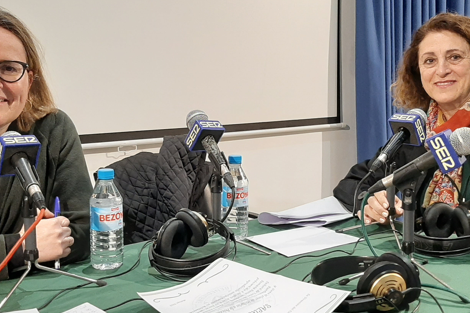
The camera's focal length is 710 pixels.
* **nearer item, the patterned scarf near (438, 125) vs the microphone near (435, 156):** the microphone
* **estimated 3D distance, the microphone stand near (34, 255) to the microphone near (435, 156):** 0.7 metres
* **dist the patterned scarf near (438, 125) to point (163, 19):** 1.1 metres
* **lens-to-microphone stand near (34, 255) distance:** 1.3 metres
